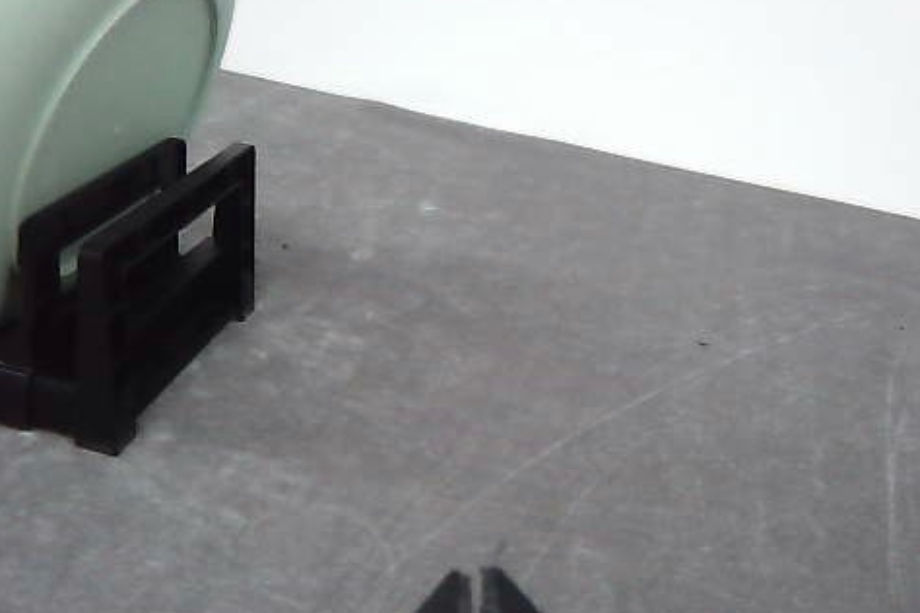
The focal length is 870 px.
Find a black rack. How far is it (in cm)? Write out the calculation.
Location: (88, 352)
Opposite edges: (26, 222), (128, 440)
Size in pixels = sqrt((128 - 26)^2 + (440 - 222)^2) = 241 px
Actual size: about 8.2 cm
Distance from the camera = focal length * actual size / size in pixels = 870 * 8.2 / 241 = 29.6 cm
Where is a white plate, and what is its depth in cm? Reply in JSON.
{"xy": [32, 57], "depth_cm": 24.2}
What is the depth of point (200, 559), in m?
0.279
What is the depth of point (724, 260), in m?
0.556
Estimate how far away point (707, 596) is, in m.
0.301
